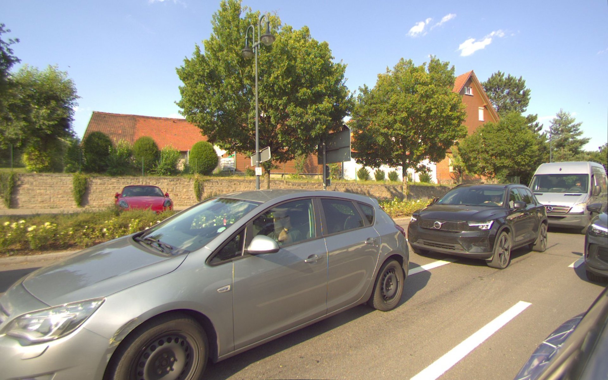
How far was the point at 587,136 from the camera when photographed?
1560 inches

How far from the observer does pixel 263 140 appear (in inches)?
538

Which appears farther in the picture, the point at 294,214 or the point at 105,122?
the point at 105,122

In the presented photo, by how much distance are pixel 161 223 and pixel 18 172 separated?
65.8ft

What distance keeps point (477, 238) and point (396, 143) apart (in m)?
14.6

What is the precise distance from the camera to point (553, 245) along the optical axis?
8358 mm

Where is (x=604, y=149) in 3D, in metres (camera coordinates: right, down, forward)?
(37.21, -4.28, 38.47)

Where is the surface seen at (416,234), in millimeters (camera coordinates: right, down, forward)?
(2403, 964, 6489)

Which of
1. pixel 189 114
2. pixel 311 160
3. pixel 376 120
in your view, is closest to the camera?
pixel 189 114

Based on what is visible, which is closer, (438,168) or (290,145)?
(290,145)

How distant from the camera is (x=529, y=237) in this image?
6.82 meters

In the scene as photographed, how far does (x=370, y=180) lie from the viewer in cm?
2915

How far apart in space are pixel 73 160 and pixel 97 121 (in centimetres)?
2176

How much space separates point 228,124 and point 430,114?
38.0 ft

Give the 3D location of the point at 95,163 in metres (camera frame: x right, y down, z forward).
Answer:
(-12.93, -1.39, 19.93)

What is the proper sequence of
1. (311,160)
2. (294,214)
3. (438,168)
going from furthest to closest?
(438,168) → (311,160) → (294,214)

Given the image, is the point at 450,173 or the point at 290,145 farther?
the point at 450,173

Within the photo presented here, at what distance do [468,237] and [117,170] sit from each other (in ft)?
69.0

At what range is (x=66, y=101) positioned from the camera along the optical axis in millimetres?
20710

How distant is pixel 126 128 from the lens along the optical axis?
125 ft

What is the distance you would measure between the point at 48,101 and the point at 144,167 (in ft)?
21.2

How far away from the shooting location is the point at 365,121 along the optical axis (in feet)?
59.7

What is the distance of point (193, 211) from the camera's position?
3654 mm
